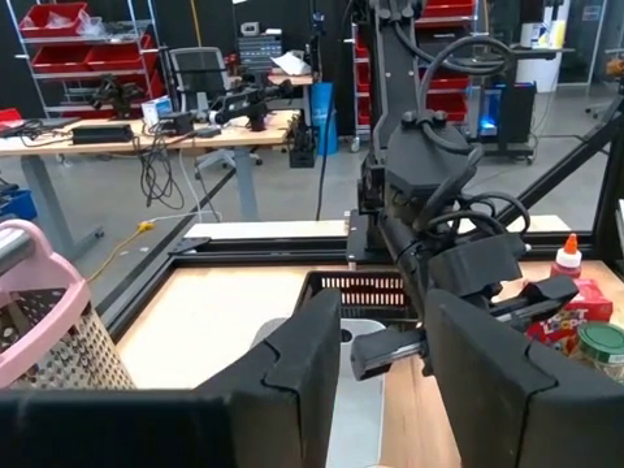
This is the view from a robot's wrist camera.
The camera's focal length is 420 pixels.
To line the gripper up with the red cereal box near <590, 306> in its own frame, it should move 20.5cm right and 12.7cm down.
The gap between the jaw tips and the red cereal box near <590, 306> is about 33.4cm.
